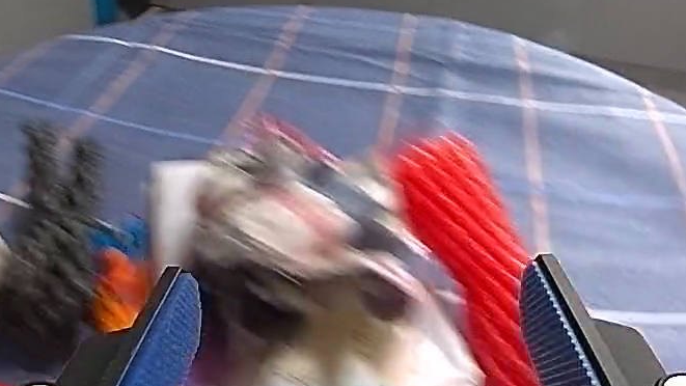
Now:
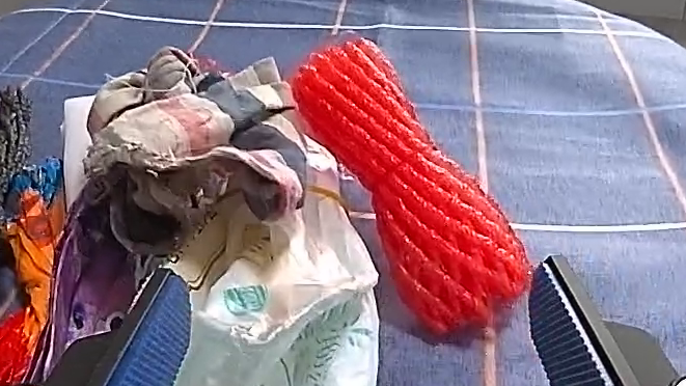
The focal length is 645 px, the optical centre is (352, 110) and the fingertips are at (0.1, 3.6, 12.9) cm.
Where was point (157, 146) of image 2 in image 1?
[287, 249]
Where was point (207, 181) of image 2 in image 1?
[334, 284]
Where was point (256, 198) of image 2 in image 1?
[378, 301]
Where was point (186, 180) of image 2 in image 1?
[315, 283]
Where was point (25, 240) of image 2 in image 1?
[113, 303]
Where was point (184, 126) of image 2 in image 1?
[311, 227]
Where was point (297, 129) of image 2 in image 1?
[403, 227]
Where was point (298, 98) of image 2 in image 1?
[400, 192]
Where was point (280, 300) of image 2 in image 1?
out of view
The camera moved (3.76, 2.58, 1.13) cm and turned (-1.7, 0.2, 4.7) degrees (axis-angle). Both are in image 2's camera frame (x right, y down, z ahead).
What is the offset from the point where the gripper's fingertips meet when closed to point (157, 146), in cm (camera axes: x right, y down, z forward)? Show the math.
Same point in image 1: (287, 249)
Lens distortion: small
Corrected for the turn = (287, 249) rotated by (1.7, -0.2, -4.7) degrees = (296, 234)
Disparity in x = 296 - 157 = 139 px
Pixels from centre = 296 - 352 = -56 px
Depth = (focal length * move right - pixels from centre * move ahead) / disparity = (645 * 3.76 - (-56) * 1.13) / 139 = (2425.2 - (-63.28)) / 139 = 2488.48 / 139 = 17.9 cm
Right of the camera: about -5.6 cm
Down from the camera: about 1.0 cm
From the fingertips = (right, down, depth) - fingertips = (-5.6, 1.0, 17.9) - (0.1, 3.6, 12.9) = (-5.7, -2.6, 5.0) cm
Would the fingertips close on that exact spot? no
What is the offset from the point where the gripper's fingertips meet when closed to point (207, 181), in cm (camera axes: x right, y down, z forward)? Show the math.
Same point in image 1: (334, 284)
Lens distortion: small
Corrected for the turn = (334, 284) rotated by (1.7, -0.2, -4.7) degrees = (345, 265)
Disparity in x = 345 - 207 = 138 px
Pixels from centre = 345 - 352 = -7 px
Depth = (focal length * move right - pixels from centre * move ahead) / disparity = (645 * 3.76 - (-7) * 1.13) / 138 = (2425.2 - (-7.91)) / 138 = 2433.11 / 138 = 17.6 cm
Right of the camera = (x - centre x) * depth / focal length = (207 - 352) * 17.6 / 645 = -4.0 cm
Down from the camera = (y - centre y) * depth / focal length = (181 - 110) * 17.6 / 645 = 1.9 cm
From the fingertips = (right, down, depth) - fingertips = (-4.0, 1.9, 17.6) - (0.1, 3.6, 12.9) = (-4.1, -1.7, 4.7) cm
Would the fingertips close on that exact spot? no
